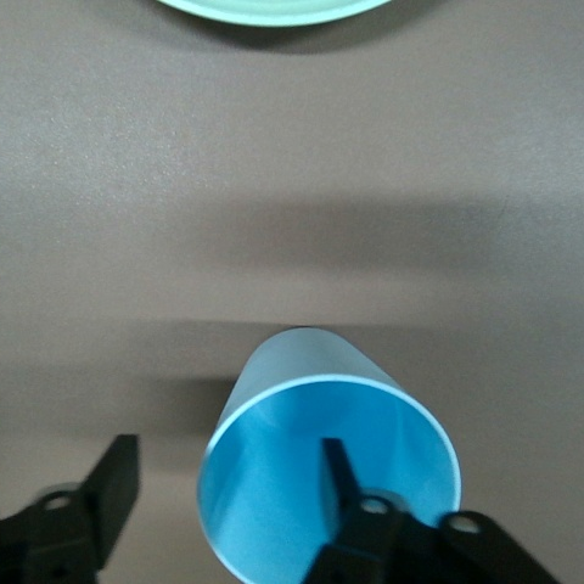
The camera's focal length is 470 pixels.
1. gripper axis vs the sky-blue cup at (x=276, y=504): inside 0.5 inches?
No
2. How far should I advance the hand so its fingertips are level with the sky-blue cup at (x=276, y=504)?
0.6 inches
